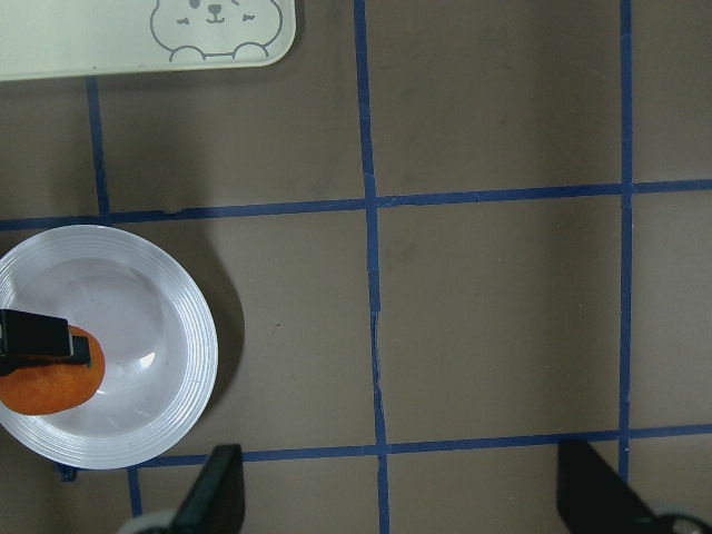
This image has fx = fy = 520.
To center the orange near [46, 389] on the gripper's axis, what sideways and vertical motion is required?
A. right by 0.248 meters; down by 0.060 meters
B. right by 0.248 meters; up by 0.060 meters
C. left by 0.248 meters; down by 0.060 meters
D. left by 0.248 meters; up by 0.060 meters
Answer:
C
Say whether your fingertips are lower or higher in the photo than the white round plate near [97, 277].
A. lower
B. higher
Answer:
A
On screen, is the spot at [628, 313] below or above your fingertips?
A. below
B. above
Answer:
B
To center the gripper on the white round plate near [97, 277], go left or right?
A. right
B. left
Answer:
B
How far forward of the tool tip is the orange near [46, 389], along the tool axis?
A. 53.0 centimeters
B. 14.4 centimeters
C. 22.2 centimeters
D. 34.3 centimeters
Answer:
C
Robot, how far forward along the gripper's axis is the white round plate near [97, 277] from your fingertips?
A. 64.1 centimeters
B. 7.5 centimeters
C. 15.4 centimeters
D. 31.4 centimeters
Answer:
D
